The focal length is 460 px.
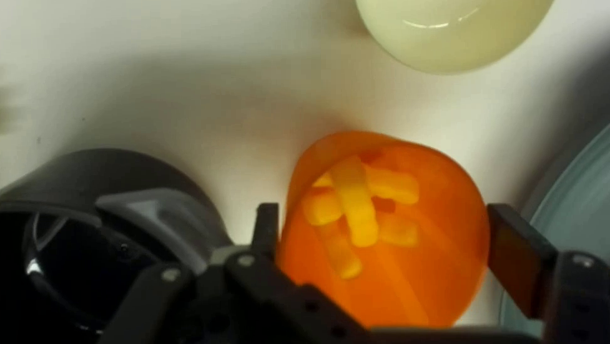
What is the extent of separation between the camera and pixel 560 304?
0.315 feet

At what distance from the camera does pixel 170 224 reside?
145 millimetres

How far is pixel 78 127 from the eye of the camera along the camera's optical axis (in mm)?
211

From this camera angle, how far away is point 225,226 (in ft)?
0.78

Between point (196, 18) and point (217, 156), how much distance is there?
0.06 m

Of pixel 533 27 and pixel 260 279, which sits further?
pixel 533 27

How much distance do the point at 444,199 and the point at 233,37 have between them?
0.373ft

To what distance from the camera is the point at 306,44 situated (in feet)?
0.68

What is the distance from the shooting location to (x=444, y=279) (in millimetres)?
165

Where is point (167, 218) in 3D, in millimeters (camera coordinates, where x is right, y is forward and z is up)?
(-44, 145, -15)

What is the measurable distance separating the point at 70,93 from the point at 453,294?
0.18 meters

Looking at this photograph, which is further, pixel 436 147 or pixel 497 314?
pixel 497 314

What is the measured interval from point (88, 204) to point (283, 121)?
101 millimetres

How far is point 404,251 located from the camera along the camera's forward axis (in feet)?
0.57

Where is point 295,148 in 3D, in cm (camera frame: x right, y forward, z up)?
(-0.5, 22.5, 1.2)

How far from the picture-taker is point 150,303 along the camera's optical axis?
101mm

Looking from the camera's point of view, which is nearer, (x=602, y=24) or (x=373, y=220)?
(x=373, y=220)

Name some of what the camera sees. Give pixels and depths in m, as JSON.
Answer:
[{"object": "black pot", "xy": [103, 173], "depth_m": 0.177}, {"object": "cream bowl", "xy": [457, 9], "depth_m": 0.192}, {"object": "grey plate", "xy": [597, 202], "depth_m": 0.245}, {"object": "orange cup", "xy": [427, 277], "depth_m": 0.169}]
